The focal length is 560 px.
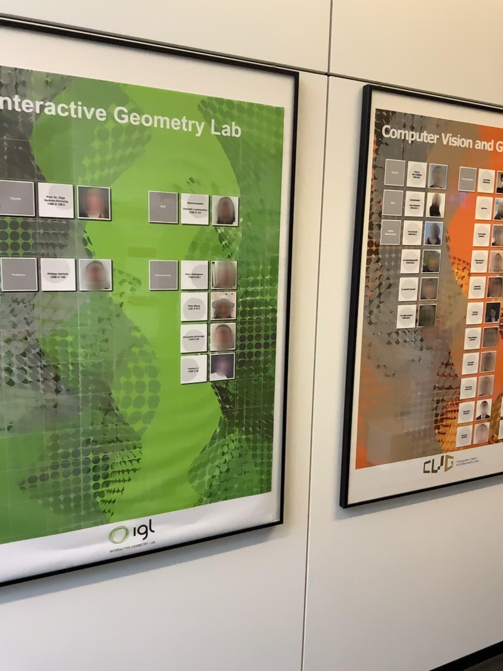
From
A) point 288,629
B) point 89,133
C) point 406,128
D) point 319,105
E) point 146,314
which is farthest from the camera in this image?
point 288,629

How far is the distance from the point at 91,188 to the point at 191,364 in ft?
1.67

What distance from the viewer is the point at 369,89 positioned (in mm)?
1633

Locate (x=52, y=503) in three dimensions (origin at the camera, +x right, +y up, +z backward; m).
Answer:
(-0.49, -0.43, -1.38)

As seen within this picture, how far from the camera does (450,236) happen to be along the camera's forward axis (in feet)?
6.01

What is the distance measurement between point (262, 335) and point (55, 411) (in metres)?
0.58

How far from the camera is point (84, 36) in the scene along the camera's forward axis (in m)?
1.27

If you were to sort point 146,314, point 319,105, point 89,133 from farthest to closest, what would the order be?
point 319,105 > point 146,314 > point 89,133

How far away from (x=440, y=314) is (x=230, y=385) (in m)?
0.79

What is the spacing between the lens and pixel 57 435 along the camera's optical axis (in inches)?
53.9

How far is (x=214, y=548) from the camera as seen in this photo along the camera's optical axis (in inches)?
64.5

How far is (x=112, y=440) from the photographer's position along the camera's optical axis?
143 centimetres

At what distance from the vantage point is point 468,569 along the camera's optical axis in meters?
2.17

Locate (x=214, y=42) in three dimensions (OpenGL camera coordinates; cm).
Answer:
(-9, 72, -141)

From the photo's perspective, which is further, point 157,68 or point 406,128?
point 406,128

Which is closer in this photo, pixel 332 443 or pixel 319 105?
pixel 319 105

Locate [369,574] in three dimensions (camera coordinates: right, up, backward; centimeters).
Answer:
(41, -85, -193)

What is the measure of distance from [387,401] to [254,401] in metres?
0.49

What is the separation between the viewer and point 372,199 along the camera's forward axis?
5.50ft

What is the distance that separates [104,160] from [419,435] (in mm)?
1335

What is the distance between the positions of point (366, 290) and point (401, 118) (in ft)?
1.73

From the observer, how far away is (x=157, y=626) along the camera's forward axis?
1.60 metres

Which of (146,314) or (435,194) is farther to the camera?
(435,194)
